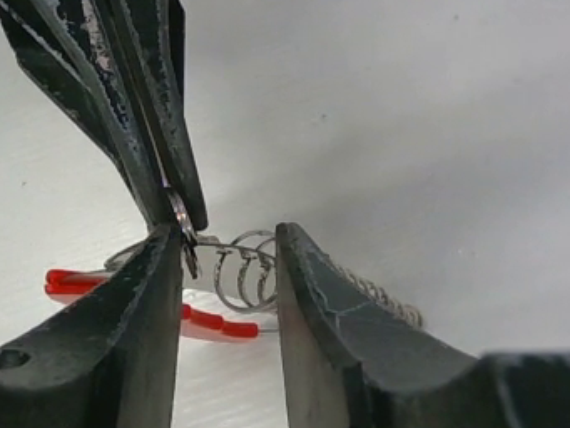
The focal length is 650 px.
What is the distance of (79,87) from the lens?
16.7 cm

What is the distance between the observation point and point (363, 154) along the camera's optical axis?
0.306m

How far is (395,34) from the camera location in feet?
1.045

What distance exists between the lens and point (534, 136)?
0.971 feet

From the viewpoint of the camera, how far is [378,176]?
0.302 m

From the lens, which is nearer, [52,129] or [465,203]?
[465,203]

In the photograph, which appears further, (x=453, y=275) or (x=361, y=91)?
(x=361, y=91)

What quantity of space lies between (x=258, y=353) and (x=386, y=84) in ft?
0.455

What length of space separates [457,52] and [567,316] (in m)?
0.127

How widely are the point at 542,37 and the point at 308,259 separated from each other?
0.788 feet

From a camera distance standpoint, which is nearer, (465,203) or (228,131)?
(465,203)

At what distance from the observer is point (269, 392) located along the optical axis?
286 mm

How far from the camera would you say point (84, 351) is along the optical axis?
0.076 metres

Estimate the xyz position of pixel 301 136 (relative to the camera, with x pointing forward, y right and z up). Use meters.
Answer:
(0.312, 0.008, 0.038)

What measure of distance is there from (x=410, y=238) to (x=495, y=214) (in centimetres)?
3.8

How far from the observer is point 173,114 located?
143mm

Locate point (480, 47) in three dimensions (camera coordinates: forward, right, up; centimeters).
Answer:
(31.0, 9.2, 7.9)
